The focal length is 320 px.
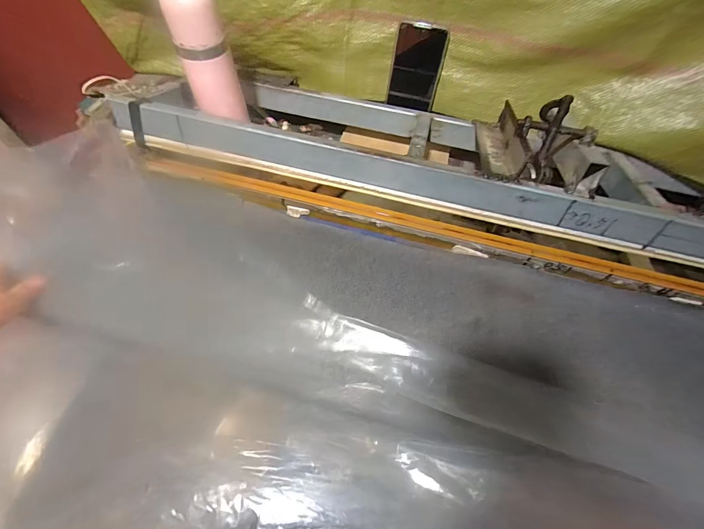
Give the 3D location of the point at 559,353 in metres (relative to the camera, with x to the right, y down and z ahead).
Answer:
(0.264, 0.113, 0.407)

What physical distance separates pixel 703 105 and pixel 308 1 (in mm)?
540

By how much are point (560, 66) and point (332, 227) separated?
0.396 meters

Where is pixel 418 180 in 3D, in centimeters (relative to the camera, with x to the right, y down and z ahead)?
(8.0, -10.1, 38.7)

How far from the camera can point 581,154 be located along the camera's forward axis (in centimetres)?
34.9

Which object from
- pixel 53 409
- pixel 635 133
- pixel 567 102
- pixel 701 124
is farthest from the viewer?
pixel 53 409

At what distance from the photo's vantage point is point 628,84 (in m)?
0.436

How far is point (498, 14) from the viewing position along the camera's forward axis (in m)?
0.441

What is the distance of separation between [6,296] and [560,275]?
2.276ft

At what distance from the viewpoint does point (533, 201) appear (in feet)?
1.198

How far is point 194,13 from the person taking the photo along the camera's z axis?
360 millimetres

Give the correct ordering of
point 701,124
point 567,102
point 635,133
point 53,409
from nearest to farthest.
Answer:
1. point 567,102
2. point 701,124
3. point 635,133
4. point 53,409

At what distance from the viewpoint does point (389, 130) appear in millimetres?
535

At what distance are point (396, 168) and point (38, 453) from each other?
663 mm

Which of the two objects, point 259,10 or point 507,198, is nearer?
point 507,198

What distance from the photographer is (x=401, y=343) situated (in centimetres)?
36.8

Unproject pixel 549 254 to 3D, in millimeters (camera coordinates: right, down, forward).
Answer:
(265, -13, 428)

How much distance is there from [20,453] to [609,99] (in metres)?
0.986

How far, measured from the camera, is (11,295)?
1.249ft

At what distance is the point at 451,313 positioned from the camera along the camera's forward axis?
428 mm

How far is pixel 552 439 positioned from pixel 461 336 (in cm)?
13.6

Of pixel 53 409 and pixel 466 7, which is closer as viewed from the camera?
pixel 466 7
